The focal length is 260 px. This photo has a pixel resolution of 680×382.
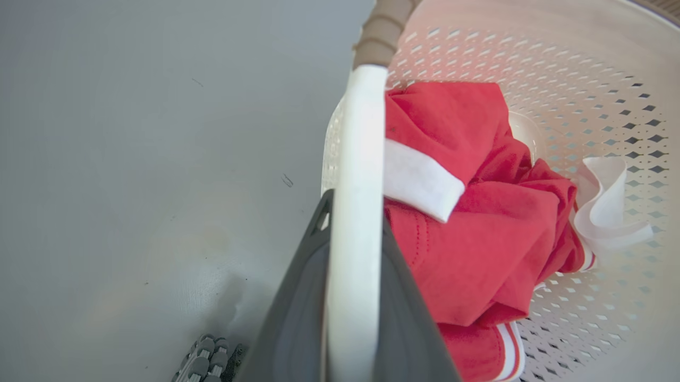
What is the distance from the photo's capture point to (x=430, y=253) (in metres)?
0.10

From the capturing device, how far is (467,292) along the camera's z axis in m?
0.11

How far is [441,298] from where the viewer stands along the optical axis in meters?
0.11

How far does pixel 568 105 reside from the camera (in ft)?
0.68

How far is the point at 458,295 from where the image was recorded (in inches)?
4.27
